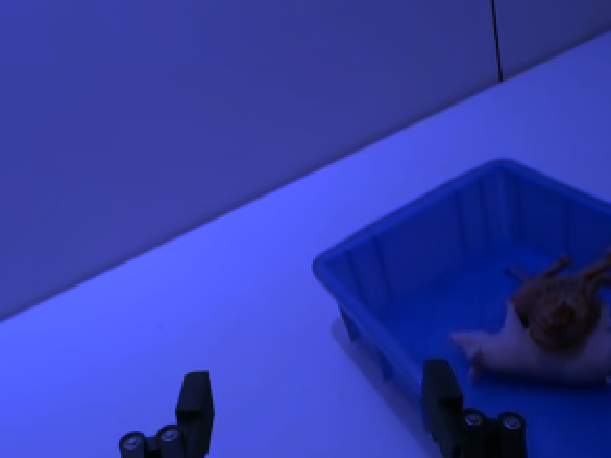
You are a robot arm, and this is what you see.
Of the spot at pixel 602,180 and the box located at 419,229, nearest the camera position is the box located at 419,229.
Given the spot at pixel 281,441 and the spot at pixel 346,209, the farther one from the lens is the spot at pixel 346,209.
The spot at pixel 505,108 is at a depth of 61.1 centimetres.
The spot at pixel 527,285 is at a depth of 34.7 centimetres.
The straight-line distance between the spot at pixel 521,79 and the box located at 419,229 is 37.1 centimetres.
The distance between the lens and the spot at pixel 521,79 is 65.7 centimetres.
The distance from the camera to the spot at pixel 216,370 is 40.8 centimetres.
